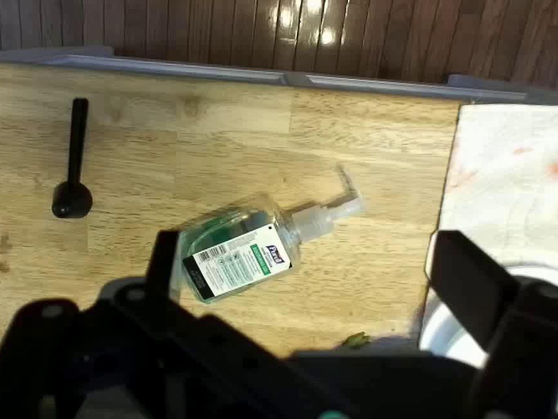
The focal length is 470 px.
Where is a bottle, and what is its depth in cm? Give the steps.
Location: (238, 248)
Opposite edges: (254, 198), (285, 271)
Size in pixels = √((285 − 254)² + (271 − 198)²) = 79 px
True size ≈ 7.2 cm
Depth = focal length × true size / size in pixels = 470 × 7.2 / 79 = 42.8 cm
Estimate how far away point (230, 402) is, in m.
0.080
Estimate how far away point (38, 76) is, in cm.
41.3
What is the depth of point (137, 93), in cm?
41.1
